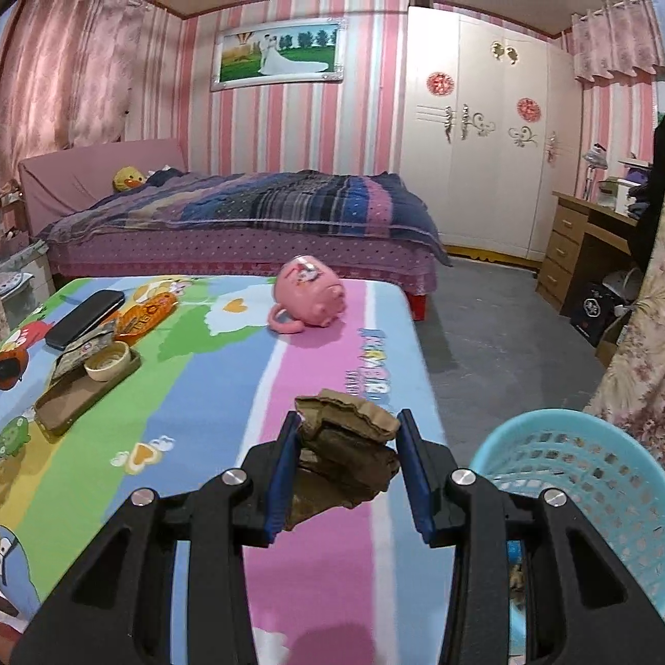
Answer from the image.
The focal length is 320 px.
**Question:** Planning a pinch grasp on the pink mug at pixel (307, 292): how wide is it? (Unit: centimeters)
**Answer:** 9.0

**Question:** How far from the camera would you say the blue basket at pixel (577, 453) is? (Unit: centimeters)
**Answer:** 26.0

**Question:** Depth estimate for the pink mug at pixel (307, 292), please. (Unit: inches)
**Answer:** 14.4

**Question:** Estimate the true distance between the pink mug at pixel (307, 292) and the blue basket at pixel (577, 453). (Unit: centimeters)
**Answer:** 36.5

